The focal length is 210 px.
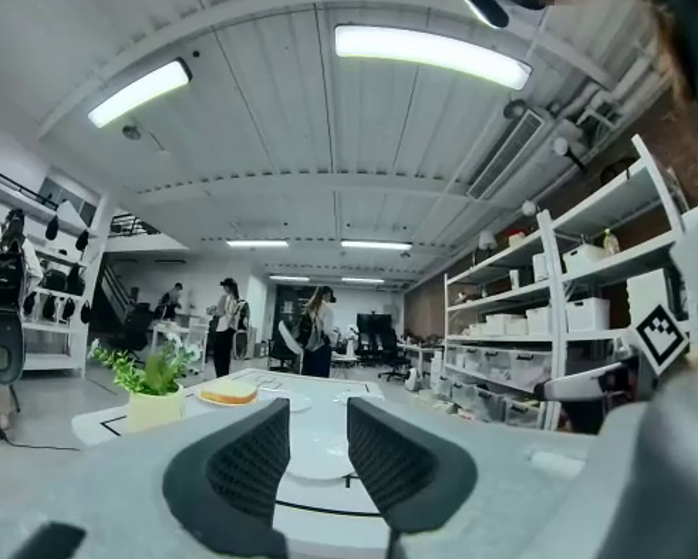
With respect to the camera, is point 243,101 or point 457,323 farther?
point 457,323

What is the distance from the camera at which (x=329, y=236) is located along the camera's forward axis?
4412 millimetres

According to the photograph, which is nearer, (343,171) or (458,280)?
(343,171)

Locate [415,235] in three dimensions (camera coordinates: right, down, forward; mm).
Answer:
(1291, -849, 4092)

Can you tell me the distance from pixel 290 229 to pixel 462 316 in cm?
374.6

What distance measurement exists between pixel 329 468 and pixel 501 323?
7.627ft

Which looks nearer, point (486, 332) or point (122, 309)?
point (486, 332)

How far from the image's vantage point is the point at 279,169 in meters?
2.49

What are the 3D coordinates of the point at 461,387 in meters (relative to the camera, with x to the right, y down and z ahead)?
(1.387, 1.273, 2.313)

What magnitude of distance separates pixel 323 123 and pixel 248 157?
102.4 cm

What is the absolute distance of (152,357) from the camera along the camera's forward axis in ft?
0.84

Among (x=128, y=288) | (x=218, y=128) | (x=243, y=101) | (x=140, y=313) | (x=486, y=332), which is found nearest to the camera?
(x=243, y=101)

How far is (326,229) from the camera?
4.08 meters

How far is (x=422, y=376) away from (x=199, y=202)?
5.23 meters

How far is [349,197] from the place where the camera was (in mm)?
3076

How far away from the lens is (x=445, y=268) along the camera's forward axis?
4941 millimetres

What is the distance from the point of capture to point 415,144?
6.875 ft

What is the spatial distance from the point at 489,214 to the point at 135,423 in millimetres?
4207

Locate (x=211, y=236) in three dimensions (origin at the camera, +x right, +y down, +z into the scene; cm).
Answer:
(-314.3, -103.3, 429.4)

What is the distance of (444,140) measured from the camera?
1.99 metres

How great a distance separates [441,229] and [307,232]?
256.9 centimetres

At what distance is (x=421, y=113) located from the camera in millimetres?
1716

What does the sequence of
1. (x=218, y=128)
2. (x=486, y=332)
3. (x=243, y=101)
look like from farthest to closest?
(x=486, y=332) → (x=218, y=128) → (x=243, y=101)
